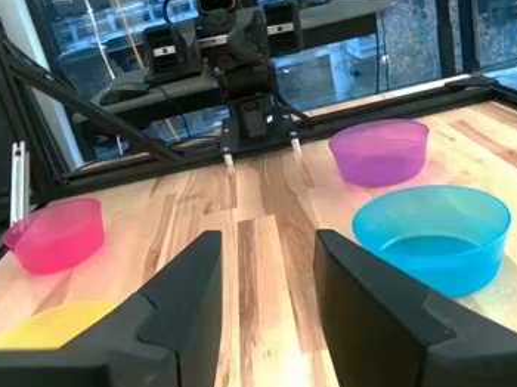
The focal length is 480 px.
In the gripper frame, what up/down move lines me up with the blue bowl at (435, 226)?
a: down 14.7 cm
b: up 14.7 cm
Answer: a
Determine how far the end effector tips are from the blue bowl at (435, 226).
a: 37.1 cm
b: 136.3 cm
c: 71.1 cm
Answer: a
